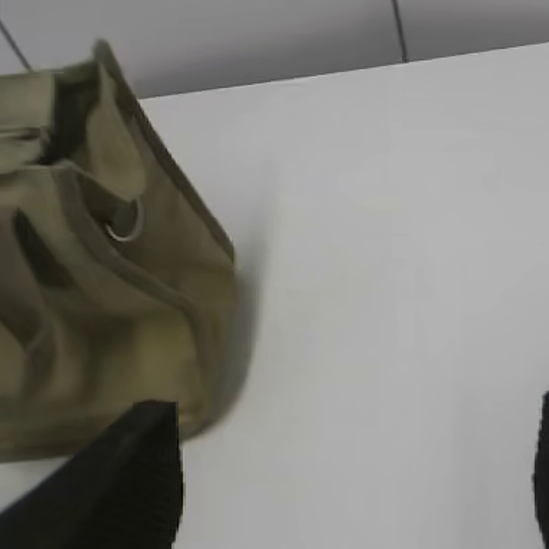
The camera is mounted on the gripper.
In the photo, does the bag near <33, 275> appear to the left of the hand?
Yep.
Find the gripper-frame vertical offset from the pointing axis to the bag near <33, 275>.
Down by 2.4in.
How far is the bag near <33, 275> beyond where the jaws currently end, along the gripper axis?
About 9.3in.
